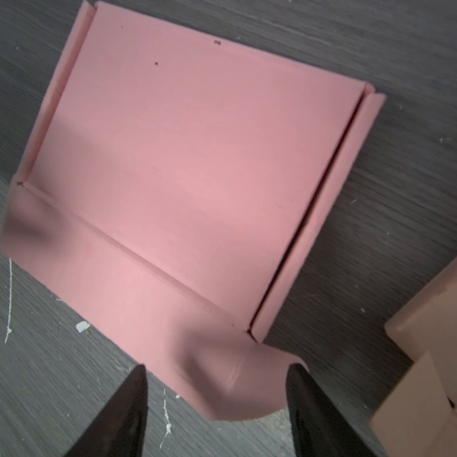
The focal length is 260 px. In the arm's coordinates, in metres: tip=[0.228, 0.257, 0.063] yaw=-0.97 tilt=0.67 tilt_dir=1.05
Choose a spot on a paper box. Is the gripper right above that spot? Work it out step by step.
Paper box: at (195, 140)
Spot straight below the gripper: (224, 366)
Gap right in the image: about -0.011 m
Gap up in the image: about 0.090 m
Image right, in the arm's axes = (cos(yaw), sin(yaw)) = (cos(-0.97), sin(-0.97)) = (0.565, -0.825)
Image up, in the arm's axes = (-sin(yaw), cos(yaw)) = (0.825, 0.565)
Move = gap right * image right + gap up * image up = -0.011 * (0.565, -0.825) + 0.090 * (0.825, 0.565) = (0.068, 0.060) m
Target = tip + move = (0.228, 0.257) + (0.068, 0.060) = (0.296, 0.317) m
Distance to move = sqrt(0.068^2 + 0.060^2) = 0.091 m
Lined up (within 0.02 m)? 0.091 >= 0.02, so no
